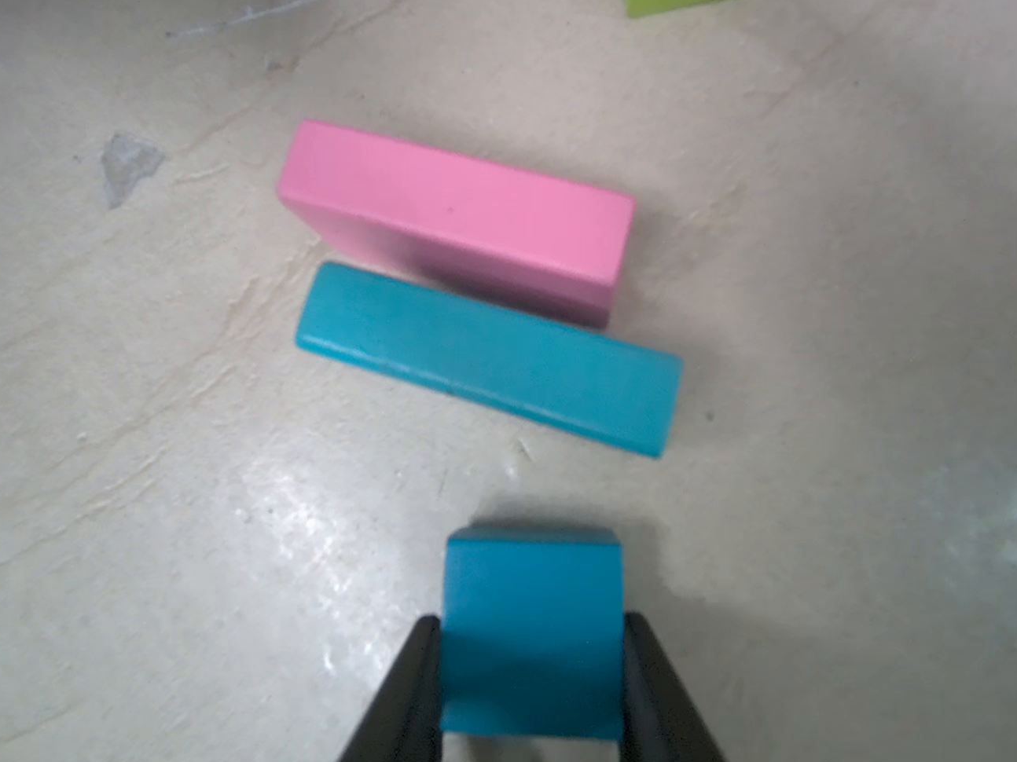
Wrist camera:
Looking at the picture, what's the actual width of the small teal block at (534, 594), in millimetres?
30 millimetres

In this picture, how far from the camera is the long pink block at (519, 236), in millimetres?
87 millimetres

